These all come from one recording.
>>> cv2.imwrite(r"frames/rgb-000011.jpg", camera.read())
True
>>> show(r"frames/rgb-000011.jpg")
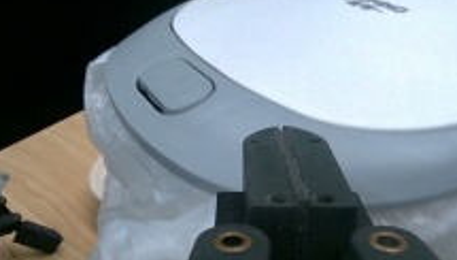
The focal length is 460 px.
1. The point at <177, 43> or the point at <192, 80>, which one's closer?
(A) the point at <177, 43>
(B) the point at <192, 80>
B
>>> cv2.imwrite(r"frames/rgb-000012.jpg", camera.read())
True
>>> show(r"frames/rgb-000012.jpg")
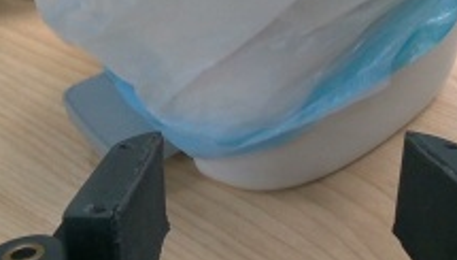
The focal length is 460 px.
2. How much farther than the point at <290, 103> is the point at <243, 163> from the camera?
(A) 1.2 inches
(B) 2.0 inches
A
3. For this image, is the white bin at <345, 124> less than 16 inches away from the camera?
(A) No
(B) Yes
B
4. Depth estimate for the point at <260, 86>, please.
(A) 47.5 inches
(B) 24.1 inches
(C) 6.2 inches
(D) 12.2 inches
C
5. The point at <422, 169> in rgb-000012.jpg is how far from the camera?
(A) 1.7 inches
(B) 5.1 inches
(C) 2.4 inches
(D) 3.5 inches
D
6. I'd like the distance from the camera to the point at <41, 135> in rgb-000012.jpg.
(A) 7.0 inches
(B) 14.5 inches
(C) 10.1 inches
C
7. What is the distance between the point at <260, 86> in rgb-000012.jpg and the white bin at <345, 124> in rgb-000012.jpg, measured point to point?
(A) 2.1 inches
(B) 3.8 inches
A
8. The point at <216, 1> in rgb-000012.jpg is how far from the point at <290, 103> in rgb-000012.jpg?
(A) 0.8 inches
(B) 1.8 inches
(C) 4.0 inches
B
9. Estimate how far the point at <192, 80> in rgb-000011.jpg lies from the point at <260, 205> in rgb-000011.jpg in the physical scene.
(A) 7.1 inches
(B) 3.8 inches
B
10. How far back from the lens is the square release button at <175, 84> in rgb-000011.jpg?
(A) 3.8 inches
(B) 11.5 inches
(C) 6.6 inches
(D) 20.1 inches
C
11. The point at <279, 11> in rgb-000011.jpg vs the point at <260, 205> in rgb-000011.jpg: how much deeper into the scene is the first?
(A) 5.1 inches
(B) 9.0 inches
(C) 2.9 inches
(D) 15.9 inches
A
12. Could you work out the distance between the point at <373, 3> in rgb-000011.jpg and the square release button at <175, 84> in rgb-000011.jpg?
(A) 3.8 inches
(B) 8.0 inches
A
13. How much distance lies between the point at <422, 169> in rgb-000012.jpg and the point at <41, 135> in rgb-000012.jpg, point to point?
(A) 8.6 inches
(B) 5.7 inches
A
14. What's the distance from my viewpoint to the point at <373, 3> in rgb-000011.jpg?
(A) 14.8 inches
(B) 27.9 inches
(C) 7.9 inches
C
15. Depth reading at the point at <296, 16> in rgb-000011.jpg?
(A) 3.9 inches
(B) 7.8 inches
B
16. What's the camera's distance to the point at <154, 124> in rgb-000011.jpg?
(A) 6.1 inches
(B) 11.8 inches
A
